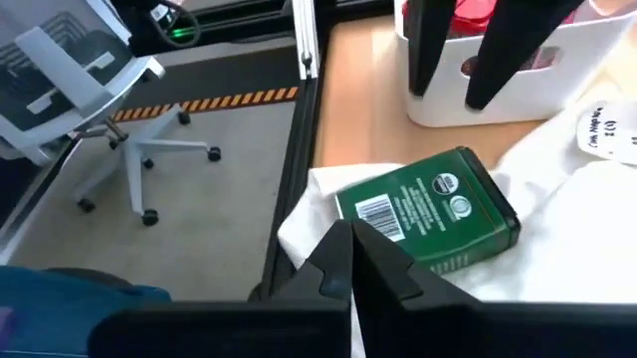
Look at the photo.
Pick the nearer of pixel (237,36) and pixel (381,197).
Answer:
Pixel (381,197), it seems.
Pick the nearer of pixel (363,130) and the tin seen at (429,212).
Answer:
The tin seen at (429,212), it seems.
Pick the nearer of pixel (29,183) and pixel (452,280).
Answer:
Pixel (452,280), it seems.
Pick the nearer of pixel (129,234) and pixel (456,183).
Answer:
Pixel (456,183), it seems.
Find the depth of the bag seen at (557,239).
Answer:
Around 5.9 inches.
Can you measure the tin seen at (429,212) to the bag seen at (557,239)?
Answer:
2.3 inches
